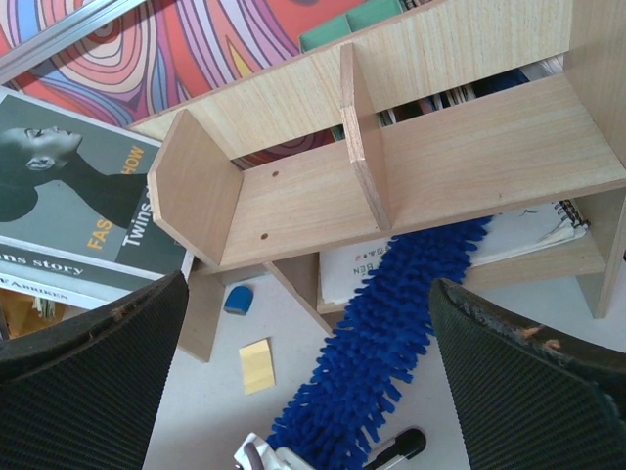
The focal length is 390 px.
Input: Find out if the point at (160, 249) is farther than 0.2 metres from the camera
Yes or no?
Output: yes
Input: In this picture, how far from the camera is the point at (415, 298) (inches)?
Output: 15.7
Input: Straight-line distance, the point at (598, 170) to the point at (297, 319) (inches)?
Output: 18.0
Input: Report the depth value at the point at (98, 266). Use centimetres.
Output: 35.6
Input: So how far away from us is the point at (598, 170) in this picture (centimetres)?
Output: 29.6
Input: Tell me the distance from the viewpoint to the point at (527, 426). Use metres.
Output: 0.083
